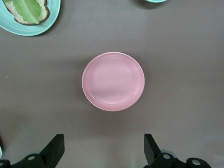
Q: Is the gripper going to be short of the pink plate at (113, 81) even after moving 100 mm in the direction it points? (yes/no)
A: yes
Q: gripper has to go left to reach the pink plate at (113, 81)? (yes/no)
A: no
